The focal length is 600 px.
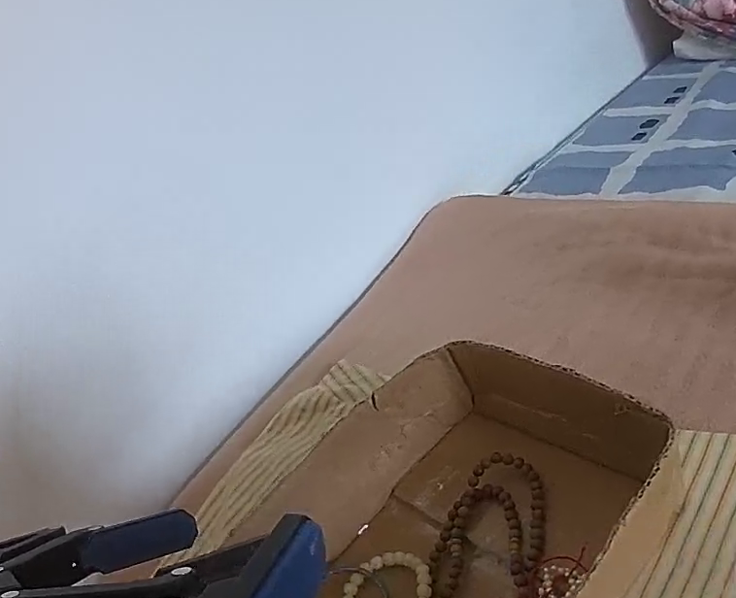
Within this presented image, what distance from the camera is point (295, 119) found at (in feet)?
1.805

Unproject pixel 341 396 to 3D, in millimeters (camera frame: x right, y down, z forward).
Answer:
(-22, 76, 468)

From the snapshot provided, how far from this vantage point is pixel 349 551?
13.35 inches

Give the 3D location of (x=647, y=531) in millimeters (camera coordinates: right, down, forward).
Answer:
(121, 104, 230)

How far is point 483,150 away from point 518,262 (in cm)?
24.5

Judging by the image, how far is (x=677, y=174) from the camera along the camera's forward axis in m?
0.579

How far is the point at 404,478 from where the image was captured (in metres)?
0.363

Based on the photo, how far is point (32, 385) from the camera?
41.3 cm

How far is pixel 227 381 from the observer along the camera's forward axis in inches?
20.84

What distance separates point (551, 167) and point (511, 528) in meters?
0.562

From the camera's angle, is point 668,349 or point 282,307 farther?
point 282,307

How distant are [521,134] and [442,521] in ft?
1.955

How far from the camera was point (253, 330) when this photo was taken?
0.544m

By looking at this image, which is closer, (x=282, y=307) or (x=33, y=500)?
(x=33, y=500)

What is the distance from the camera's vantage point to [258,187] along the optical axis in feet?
1.753

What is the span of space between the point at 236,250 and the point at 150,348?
0.114 metres

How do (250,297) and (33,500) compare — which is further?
(250,297)

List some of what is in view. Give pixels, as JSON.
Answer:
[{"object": "box", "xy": [654, 470]}]
